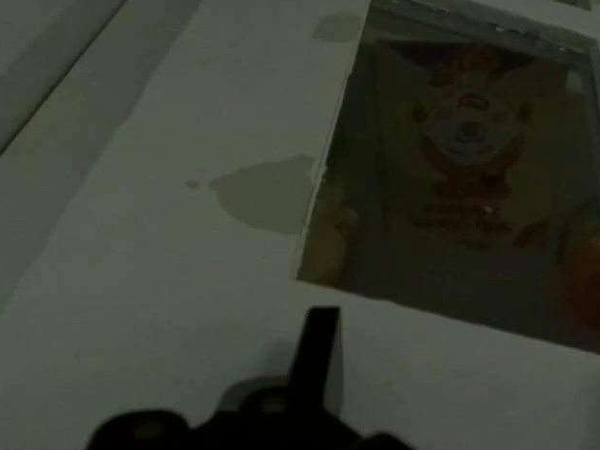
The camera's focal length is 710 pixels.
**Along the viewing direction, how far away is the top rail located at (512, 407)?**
160 mm

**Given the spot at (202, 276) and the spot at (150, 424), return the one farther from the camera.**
The spot at (202, 276)

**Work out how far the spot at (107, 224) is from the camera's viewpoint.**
185 mm

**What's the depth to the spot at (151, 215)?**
188 mm

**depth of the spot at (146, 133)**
209 mm

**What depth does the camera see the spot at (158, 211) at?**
189 mm

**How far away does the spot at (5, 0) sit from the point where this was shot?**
280 mm

